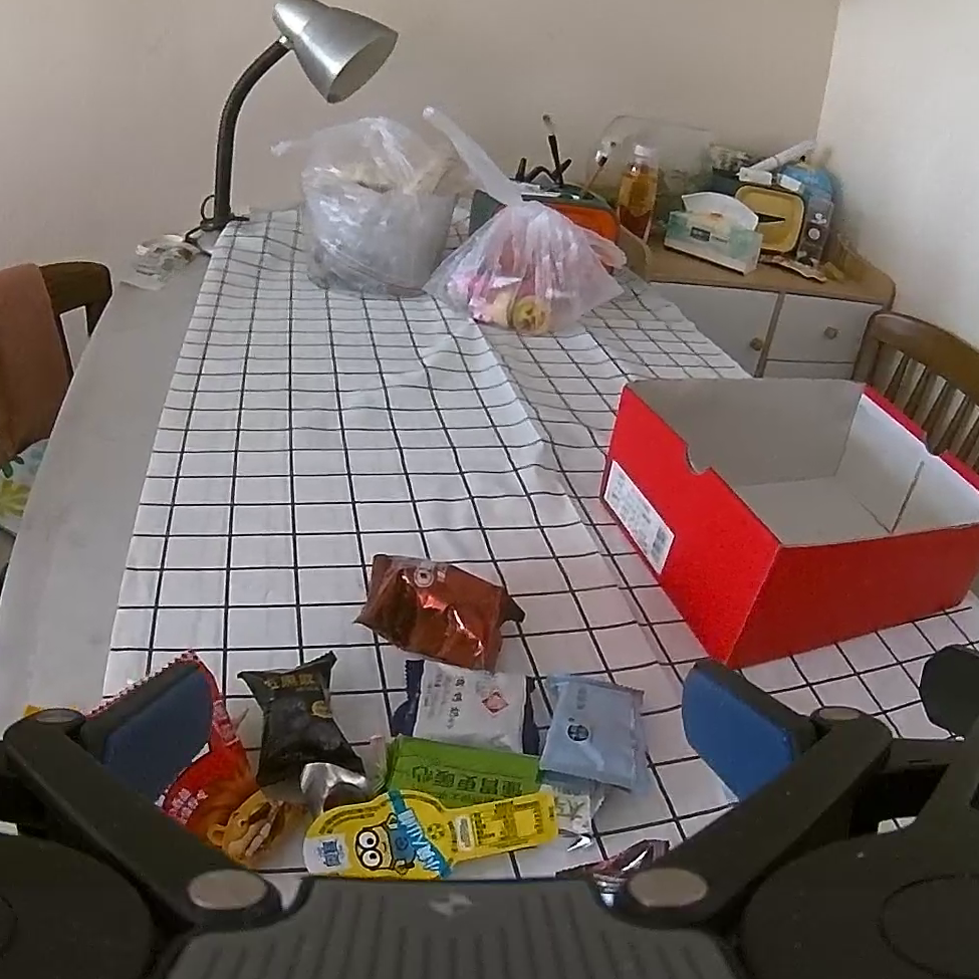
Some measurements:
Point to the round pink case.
I can't spot any round pink case.
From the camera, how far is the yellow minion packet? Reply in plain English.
The yellow minion packet has a depth from the camera of 32.4 centimeters.
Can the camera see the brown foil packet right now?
Yes
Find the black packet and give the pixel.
(297,724)
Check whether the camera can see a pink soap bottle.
No
